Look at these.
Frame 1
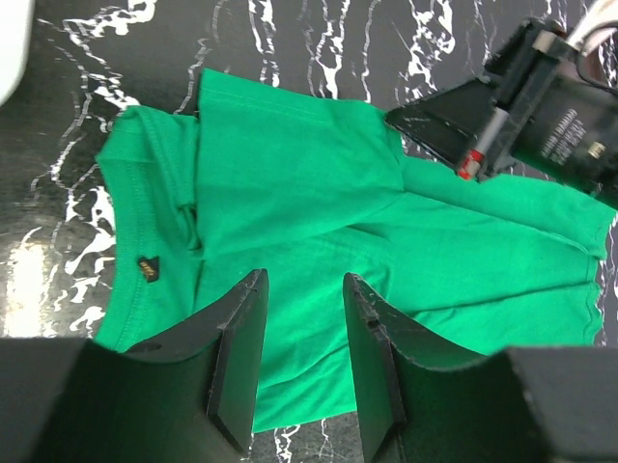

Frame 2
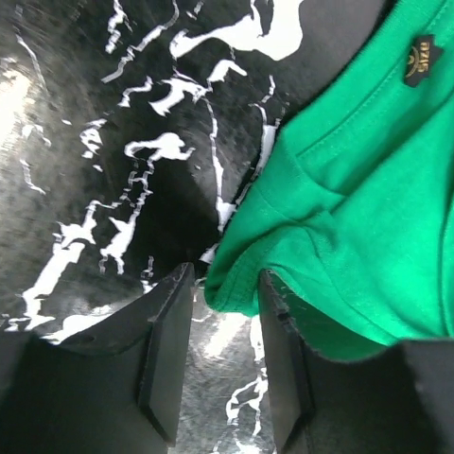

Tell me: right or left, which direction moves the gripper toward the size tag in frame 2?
right

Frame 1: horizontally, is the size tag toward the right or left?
left

